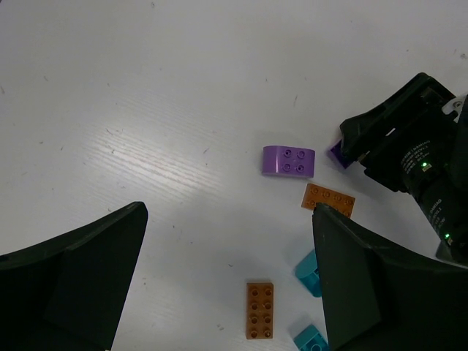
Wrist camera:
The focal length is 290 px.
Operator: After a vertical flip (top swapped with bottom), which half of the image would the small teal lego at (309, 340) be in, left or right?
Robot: Right
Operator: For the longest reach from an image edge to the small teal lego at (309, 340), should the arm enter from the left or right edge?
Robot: Left
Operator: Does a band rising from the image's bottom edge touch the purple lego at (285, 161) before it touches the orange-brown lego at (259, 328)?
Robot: No
